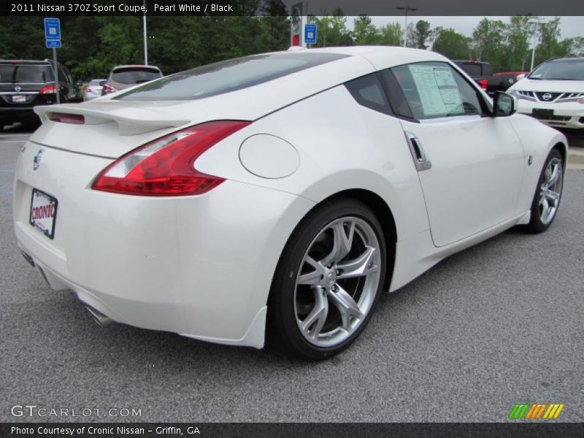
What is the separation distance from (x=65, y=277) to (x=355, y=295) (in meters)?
1.32

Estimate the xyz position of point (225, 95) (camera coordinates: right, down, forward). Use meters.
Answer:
(-0.29, -0.53, 2.20)

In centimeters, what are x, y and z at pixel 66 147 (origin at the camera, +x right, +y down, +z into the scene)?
(-95, -30, 216)

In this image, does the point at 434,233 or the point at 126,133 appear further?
the point at 434,233

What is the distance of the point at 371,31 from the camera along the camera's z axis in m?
72.6

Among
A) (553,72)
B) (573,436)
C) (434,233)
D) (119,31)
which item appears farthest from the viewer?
(119,31)

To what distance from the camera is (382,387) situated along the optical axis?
7.00 ft

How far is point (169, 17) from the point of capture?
149 ft

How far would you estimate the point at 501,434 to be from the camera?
1872 millimetres

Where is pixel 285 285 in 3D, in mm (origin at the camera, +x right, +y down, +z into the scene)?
(-28, 263, 2029)

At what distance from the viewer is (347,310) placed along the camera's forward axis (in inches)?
93.0

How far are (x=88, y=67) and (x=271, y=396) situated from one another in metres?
51.3

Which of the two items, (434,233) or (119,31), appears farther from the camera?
(119,31)

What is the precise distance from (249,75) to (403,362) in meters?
1.55

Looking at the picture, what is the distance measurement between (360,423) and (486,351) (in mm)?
847

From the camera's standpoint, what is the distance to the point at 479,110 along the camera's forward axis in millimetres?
3289

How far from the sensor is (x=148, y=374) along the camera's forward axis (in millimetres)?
2205

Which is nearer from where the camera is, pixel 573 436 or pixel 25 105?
pixel 573 436

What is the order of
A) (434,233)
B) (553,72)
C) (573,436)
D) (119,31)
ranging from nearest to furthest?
(573,436) < (434,233) < (553,72) < (119,31)

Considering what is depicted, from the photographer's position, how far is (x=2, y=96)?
36.3 feet

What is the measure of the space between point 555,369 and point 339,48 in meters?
1.99

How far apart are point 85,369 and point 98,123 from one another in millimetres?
1068

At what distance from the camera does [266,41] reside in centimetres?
4953
